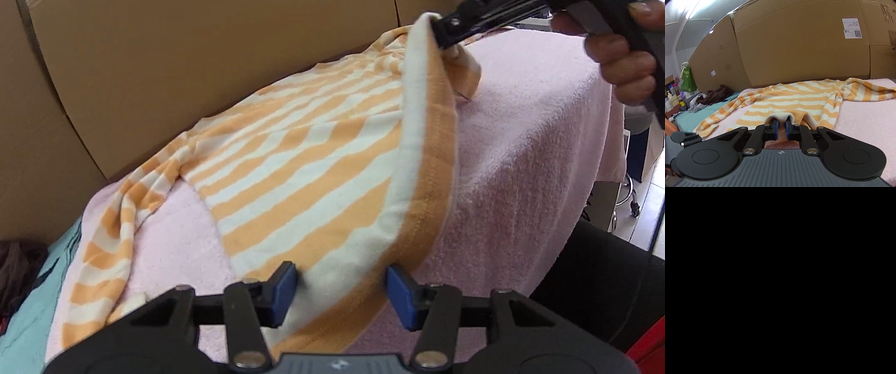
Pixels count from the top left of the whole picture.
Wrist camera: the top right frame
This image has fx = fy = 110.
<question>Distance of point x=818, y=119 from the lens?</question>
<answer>Roughly 256mm from the viewpoint.</answer>
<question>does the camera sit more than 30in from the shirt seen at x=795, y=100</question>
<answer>nope</answer>
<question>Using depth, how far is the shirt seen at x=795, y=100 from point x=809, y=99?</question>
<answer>The distance is about 52mm.</answer>
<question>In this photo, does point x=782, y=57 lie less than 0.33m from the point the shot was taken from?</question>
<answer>nope</answer>
